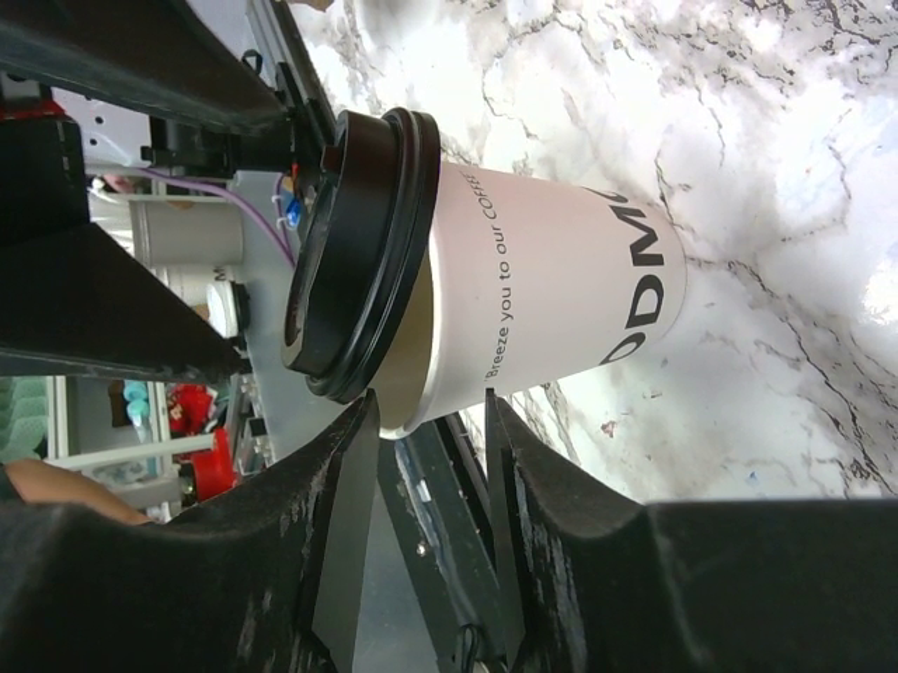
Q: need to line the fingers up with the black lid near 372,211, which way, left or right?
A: left
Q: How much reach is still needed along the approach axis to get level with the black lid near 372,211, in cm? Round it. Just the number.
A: 3
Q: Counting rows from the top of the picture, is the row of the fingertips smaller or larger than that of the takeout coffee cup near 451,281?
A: larger
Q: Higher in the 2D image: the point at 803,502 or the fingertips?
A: the fingertips
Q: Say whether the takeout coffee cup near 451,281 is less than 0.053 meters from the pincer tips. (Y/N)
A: Y
